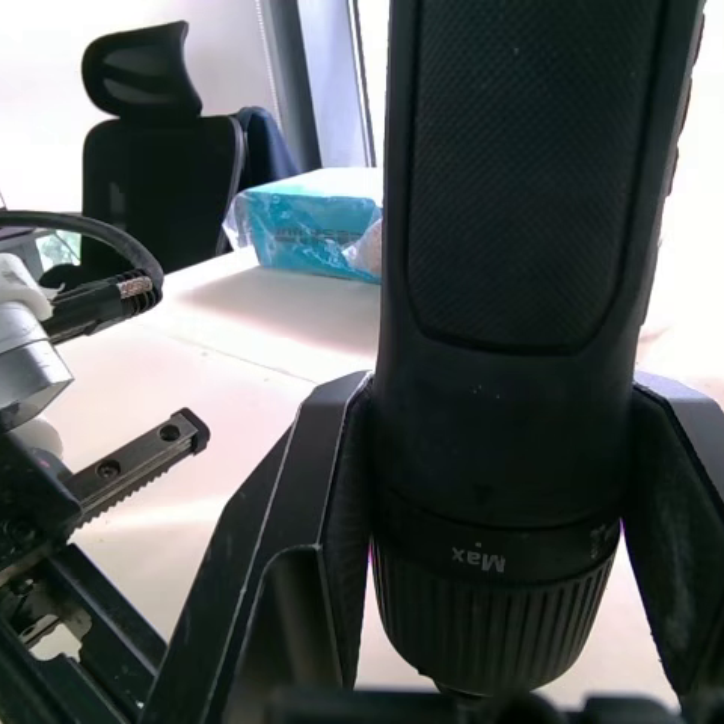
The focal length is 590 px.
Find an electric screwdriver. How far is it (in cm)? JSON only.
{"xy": [534, 121], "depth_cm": 6.0}
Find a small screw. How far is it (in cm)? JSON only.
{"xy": [109, 468], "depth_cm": 15.5}
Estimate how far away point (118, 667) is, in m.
0.123
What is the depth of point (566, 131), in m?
0.060
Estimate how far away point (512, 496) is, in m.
0.074
